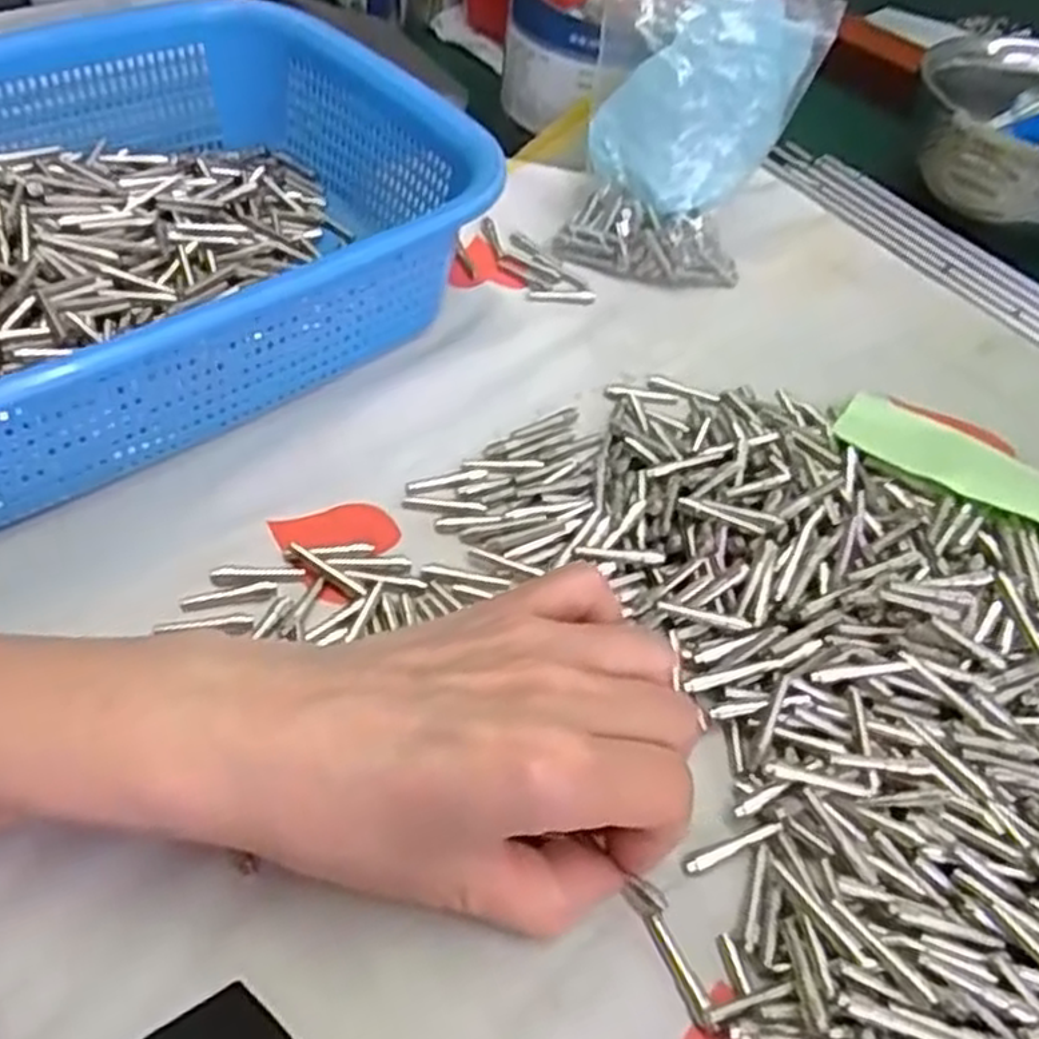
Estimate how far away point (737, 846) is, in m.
0.249
